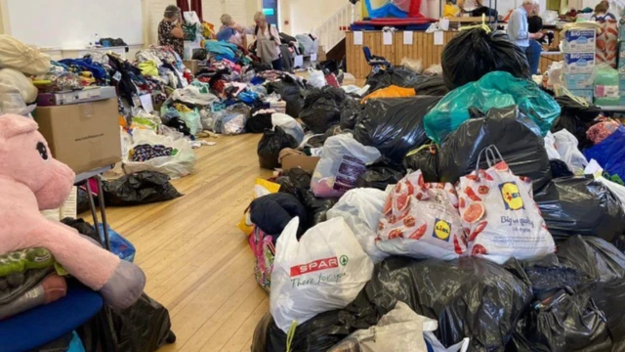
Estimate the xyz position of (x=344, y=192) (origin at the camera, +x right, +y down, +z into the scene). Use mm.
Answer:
(160, 81, 3189)

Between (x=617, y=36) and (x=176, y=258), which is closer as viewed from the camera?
(x=176, y=258)

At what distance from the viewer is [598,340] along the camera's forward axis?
1.99 metres

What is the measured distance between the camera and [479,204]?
216 cm

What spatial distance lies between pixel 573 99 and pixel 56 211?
3271 millimetres

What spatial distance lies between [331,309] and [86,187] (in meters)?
1.15

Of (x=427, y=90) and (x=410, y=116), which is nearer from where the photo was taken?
(x=410, y=116)

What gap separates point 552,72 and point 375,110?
3725mm

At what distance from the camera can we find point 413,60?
1088 centimetres

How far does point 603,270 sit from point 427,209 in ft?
2.08

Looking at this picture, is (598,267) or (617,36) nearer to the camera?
(598,267)

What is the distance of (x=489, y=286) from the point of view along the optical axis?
1.94 m

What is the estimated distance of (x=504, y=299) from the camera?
76.0 inches

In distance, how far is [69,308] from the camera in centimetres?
149

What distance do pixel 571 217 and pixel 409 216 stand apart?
2.26 ft

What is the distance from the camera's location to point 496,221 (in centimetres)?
212

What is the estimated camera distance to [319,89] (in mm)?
6168

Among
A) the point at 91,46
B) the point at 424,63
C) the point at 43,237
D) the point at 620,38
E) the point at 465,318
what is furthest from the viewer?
the point at 424,63

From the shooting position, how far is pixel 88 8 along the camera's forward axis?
7.78 m

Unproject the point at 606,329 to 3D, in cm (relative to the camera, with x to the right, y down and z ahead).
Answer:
(95, 49, 204)

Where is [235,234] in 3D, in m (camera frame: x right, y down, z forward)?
(-0.44, 0.33, 3.63)

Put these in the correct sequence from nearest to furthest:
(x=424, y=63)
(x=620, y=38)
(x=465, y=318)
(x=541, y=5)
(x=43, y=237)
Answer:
1. (x=43, y=237)
2. (x=465, y=318)
3. (x=620, y=38)
4. (x=424, y=63)
5. (x=541, y=5)

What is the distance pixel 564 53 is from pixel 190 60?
487 centimetres
